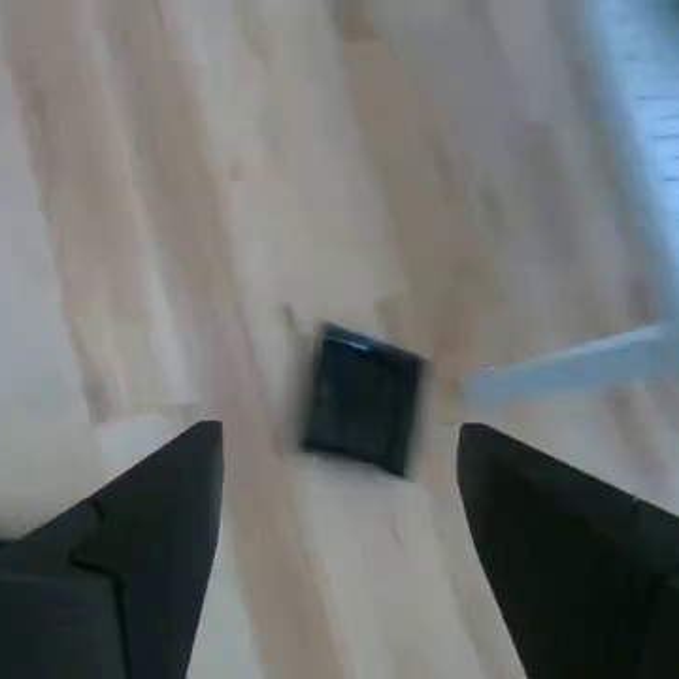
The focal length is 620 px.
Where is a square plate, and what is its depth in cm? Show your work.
Position in the image: (363, 400)
Endpoints: (352, 461), (373, 341)
Size in pixels = √((373 - 352)² + (461 - 341)²) = 122 px
Physical size ≈ 6.1 cm
Depth = focal length × physical size / size in pixels = 620 × 6.1 / 122 = 31.0 cm
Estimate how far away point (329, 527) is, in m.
0.29
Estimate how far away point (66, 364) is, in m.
0.26
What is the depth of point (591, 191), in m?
0.41
